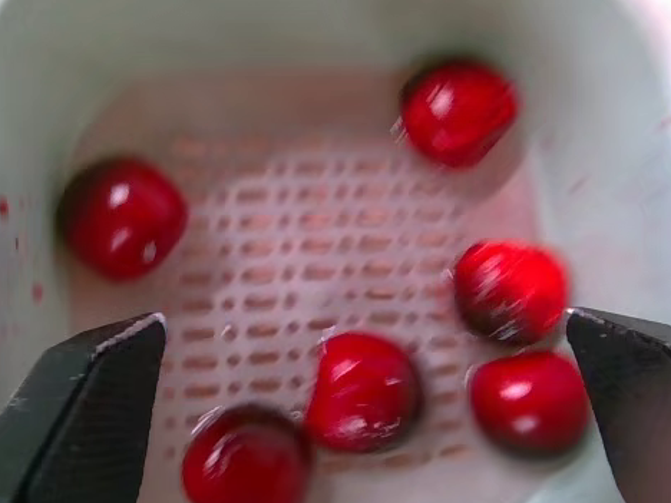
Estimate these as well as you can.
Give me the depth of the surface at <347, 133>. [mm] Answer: 165 mm
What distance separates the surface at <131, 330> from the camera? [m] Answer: 0.084 m
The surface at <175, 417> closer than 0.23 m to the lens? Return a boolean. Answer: True
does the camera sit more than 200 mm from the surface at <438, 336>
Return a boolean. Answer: False
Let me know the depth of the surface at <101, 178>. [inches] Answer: 5.4 in
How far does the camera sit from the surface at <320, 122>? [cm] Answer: 16.5 cm
